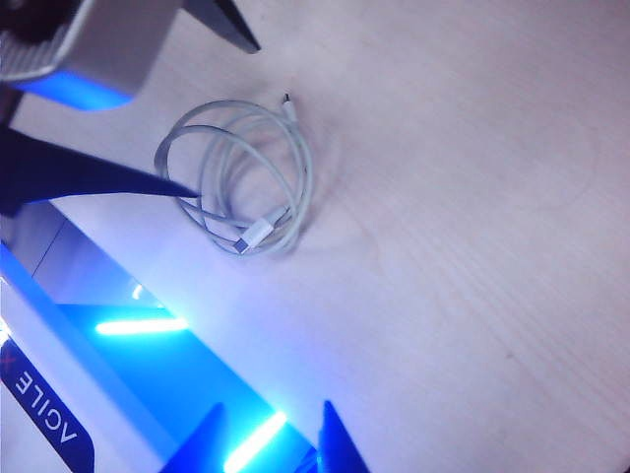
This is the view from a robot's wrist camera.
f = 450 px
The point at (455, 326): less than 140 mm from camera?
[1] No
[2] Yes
[1]
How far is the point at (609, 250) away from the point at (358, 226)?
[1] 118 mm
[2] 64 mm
[1]
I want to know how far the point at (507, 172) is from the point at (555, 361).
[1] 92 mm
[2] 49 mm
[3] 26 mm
[1]
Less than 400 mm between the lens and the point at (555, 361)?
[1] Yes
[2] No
[1]
